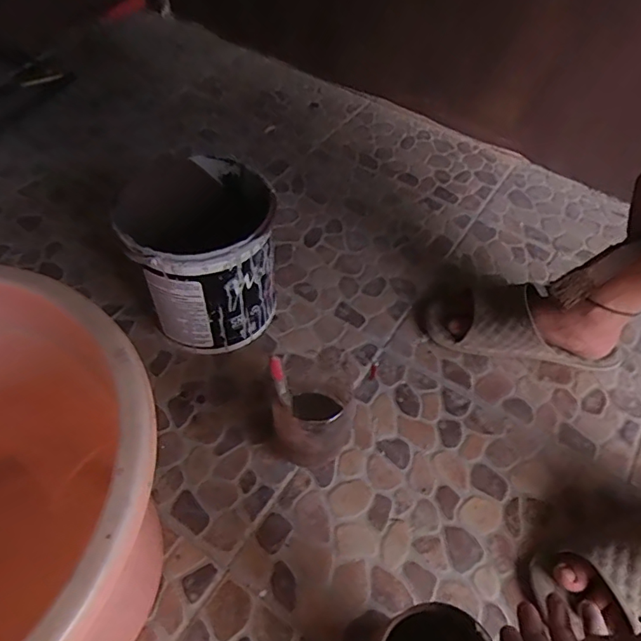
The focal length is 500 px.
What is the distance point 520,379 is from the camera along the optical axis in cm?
67.6

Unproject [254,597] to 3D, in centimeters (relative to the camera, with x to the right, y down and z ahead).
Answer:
(-6.6, 27.9, 50.5)

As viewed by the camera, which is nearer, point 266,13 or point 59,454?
point 59,454

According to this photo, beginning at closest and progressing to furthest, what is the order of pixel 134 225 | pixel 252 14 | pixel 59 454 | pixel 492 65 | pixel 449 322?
pixel 59 454
pixel 134 225
pixel 449 322
pixel 492 65
pixel 252 14

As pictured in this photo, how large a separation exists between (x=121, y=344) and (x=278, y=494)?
0.31m

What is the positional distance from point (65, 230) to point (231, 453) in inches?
19.37

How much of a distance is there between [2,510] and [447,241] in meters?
0.71

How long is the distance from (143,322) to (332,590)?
0.43 meters

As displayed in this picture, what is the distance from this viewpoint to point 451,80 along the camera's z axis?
3.345 ft

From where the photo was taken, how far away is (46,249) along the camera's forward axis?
2.592ft

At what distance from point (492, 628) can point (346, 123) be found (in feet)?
3.05

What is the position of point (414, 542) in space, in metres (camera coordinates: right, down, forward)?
(0.101, 0.241, 0.543)

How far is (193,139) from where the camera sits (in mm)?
1039

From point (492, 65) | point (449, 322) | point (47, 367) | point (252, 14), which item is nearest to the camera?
point (47, 367)

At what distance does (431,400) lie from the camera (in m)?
0.65

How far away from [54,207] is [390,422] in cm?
67.9

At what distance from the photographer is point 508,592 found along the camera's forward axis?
0.52 m

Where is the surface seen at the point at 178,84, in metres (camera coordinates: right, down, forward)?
(-0.327, -0.543, 1.151)

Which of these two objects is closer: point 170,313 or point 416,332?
point 170,313

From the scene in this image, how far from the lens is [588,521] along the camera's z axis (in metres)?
0.56

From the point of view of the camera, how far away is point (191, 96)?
1.12 m

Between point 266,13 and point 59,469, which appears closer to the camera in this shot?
point 59,469

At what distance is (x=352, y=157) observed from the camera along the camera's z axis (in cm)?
98.3
